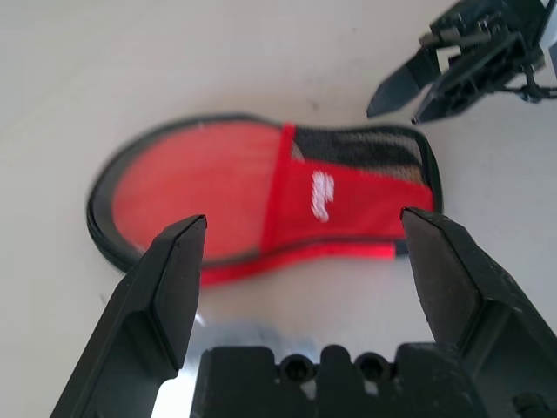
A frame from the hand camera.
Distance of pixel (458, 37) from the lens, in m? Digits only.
0.266
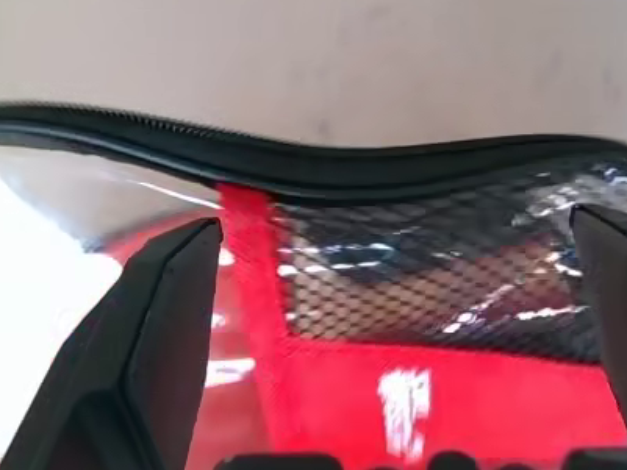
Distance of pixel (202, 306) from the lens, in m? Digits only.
0.117
